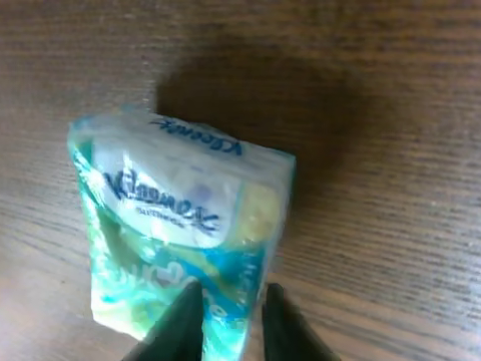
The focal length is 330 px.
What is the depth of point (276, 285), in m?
0.090
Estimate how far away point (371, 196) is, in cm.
8.3
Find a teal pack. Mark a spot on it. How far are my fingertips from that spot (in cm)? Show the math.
Where the fingertips would meet: pixel (231, 298), depth ≈ 9.5 cm
Teal pack: pixel (185, 189), depth ≈ 7.1 cm
Ahead = object depth - fingertip depth = 7.1 - 9.5 = -2.4 cm
Right of the fingertips ≈ -1.0 cm
Down from the fingertips ≈ -3.3 cm
Total distance = √(ahead² + right² + down²) = √((-2.4)² + (-1.0)² + (-3.3)²) = 4.2 cm
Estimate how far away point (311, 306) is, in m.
0.107
